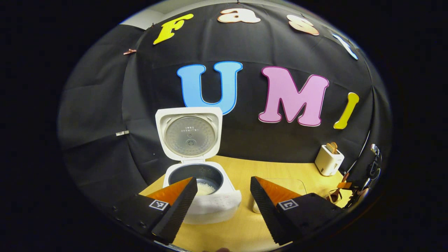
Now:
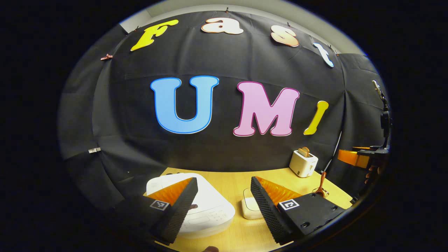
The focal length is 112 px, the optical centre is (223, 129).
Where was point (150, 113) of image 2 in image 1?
[178, 98]
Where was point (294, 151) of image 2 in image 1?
[322, 145]
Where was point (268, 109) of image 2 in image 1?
[295, 96]
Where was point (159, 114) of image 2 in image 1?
[186, 98]
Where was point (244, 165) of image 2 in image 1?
[268, 154]
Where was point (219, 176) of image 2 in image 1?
[240, 164]
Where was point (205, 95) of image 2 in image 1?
[230, 79]
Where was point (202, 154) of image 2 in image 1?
[226, 139]
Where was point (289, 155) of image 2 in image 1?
[317, 149]
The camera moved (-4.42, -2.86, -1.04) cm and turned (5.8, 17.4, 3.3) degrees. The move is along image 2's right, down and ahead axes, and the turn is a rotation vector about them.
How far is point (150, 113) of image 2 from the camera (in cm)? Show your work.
Same point in image 1: (178, 98)
Lens distortion: too large to triangulate
Depth by eye ~ 48.6 cm
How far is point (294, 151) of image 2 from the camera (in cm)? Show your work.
Same point in image 1: (322, 145)
Lens distortion: too large to triangulate
Depth by eye ~ 66.7 cm
